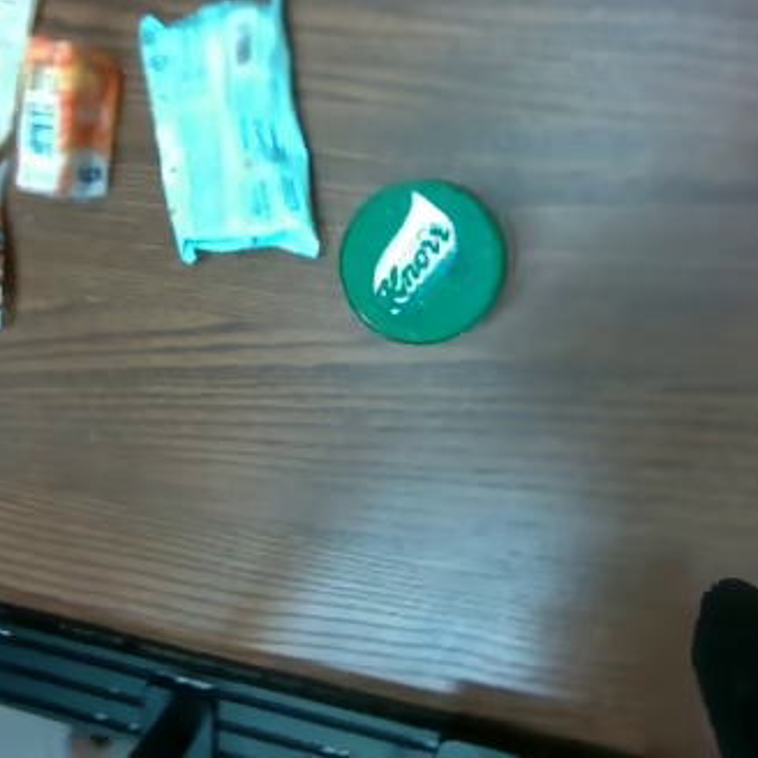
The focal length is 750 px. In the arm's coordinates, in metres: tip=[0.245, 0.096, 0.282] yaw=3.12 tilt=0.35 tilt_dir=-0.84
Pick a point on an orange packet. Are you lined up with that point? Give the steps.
Orange packet: pixel (75, 75)
Where the gripper would land: (488, 314)
Error right in the picture ≈ -0.198 m
Error up in the picture ≈ 0.114 m
Picture right, in the arm's axes = (cos(yaw), sin(yaw)) = (cos(3.12), sin(3.12)) = (-1.000, 0.022)
Picture up, in the arm's axes = (-sin(yaw), cos(yaw)) = (-0.022, -1.000)
Move = error right × picture right + error up × picture up = -0.198 × (-1.000, 0.022) + 0.114 × (-0.022, -1.000) = (0.195, -0.118) m
New position = tip + move = (0.245, 0.096) + (0.195, -0.118) = (0.440, -0.022) m
Distance to move = √(0.195² + (-0.118)²) = 0.228 m
Lined up (within 0.02 m)? 0.228 ≥ 0.02, so no
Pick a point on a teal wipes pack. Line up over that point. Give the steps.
Teal wipes pack: pixel (218, 63)
Where the gripper would land: (488, 314)
Error right in the picture ≈ -0.134 m
Error up in the picture ≈ 0.120 m
Picture right, in the arm's axes = (cos(yaw), sin(yaw)) = (cos(3.12), sin(3.12)) = (-1.000, 0.022)
Picture up, in the arm's axes = (-sin(yaw), cos(yaw)) = (-0.022, -1.000)
Move = error right × picture right + error up × picture up = -0.134 × (-1.000, 0.022) + 0.120 × (-0.022, -1.000) = (0.131, -0.123) m
New position = tip + move = (0.245, 0.096) + (0.131, -0.123) = (0.376, -0.027) m
Distance to move = √(0.131² + (-0.123)²) = 0.180 m
Lined up before moving (within 0.02 m)? 0.180 ≥ 0.02, so no
